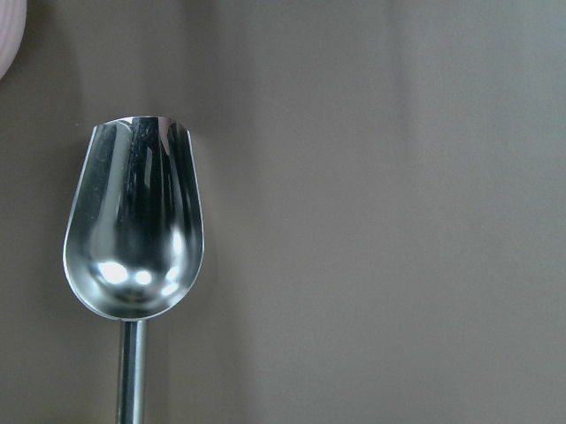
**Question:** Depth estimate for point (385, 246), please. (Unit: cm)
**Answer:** 31.8

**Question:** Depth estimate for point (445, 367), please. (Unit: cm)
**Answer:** 32.5

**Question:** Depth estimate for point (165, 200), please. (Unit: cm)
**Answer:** 29.9

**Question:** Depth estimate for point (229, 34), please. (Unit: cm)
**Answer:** 30.8

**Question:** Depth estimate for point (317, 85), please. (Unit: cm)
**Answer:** 30.9

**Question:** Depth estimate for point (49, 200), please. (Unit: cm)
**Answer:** 32.4

